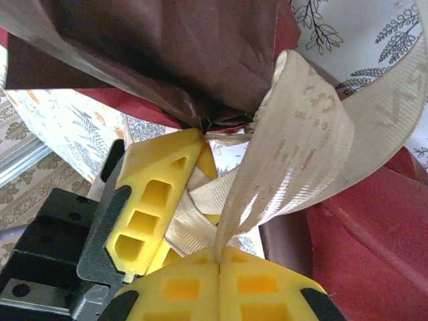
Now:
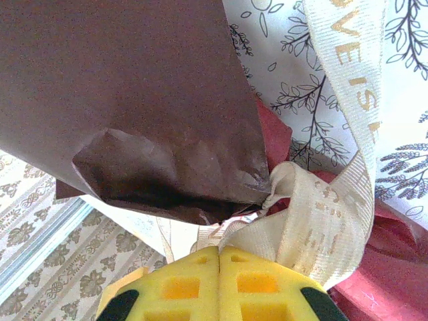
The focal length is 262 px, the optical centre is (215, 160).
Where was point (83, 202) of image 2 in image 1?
[41, 143]
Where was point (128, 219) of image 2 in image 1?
[87, 163]
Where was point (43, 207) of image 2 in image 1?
out of view
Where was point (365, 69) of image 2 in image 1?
out of view
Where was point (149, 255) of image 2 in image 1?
hidden
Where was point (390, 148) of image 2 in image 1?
[345, 73]
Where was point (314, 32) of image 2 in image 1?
out of view
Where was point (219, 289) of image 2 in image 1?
on the gripper
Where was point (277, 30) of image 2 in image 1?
out of view
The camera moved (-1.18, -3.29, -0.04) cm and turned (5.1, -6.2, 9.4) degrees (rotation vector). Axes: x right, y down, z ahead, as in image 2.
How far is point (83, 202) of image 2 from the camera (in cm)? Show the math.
Match in image 1: (41, 143)
Lens distortion: small
Without the rotation = (41, 143) rotated by (-5.1, 6.2, -9.4) degrees = (80, 191)
Disparity in y = 191 - 202 = -11 px
Pixels from centre = 191 - 160 = 31 px
Depth = (focal length * move down - pixels from centre * move ahead) / disparity = (262 * (-3.29) - 31 * (-0.04)) / (-11) = (-861.98 - (-1.24)) / (-11) = -860.74 / (-11) = 78.2 cm
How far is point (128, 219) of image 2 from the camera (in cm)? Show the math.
Match in image 1: (87, 163)
Lens distortion: small
Without the rotation = (87, 163) rotated by (-5.1, 6.2, -9.4) degrees = (123, 204)
Disparity in y = 204 - 219 = -15 px
Pixels from centre = 204 - 160 = 44 px
Depth = (focal length * move down - pixels from centre * move ahead) / disparity = (262 * (-3.29) - 44 * (-0.04)) / (-15) = (-861.98 - (-1.76)) / (-15) = -860.22 / (-15) = 57.3 cm
